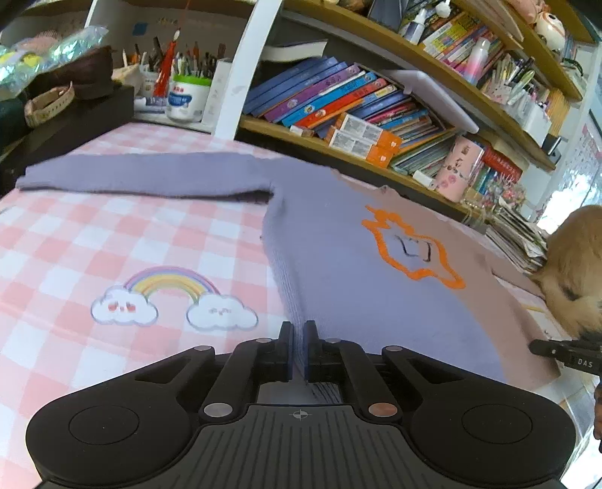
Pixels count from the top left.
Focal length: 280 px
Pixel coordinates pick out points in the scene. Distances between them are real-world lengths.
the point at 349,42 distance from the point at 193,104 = 38.7 cm
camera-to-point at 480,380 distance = 6.4 cm
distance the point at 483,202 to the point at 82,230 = 92.9 cm
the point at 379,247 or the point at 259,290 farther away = the point at 379,247
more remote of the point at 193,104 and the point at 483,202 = the point at 483,202
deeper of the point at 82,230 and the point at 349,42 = the point at 349,42
